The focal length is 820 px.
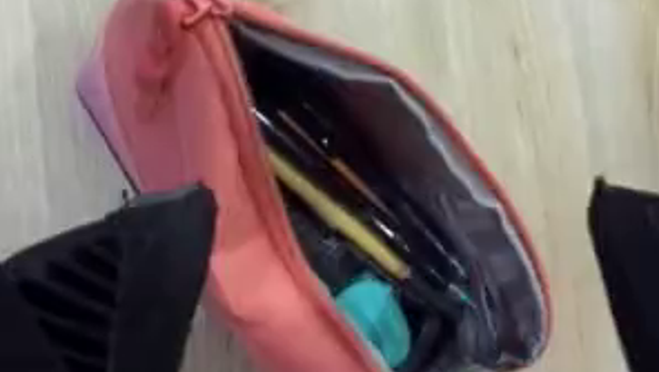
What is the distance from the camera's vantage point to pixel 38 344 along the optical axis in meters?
0.161

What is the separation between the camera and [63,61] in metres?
0.364

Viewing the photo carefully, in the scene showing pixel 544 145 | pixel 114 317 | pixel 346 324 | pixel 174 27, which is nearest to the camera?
pixel 114 317

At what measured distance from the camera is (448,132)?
298mm

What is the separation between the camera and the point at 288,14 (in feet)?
1.295

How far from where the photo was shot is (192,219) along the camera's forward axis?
19.6cm

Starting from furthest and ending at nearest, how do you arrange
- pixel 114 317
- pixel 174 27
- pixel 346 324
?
1. pixel 346 324
2. pixel 174 27
3. pixel 114 317

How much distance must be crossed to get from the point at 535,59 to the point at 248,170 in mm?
202

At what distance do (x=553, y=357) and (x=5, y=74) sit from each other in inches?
11.55

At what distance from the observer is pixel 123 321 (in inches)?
6.74

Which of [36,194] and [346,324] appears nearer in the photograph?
[346,324]

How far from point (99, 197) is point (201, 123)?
0.281ft

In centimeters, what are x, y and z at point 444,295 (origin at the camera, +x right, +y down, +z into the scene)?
(5.2, 4.9, 36.5)

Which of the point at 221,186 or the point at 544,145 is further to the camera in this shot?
the point at 544,145

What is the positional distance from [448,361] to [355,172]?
0.095 metres

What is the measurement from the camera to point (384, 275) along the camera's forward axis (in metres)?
0.359

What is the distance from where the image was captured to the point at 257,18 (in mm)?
289

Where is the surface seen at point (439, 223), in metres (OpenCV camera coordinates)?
(0.050, 0.017, 0.366)

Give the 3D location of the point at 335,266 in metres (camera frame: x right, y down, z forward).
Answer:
(0.003, 0.035, 0.358)

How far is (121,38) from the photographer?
12.79 inches

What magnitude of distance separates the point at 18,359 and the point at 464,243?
23.0cm

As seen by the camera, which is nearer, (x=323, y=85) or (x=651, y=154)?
(x=323, y=85)

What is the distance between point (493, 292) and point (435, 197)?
0.162 feet
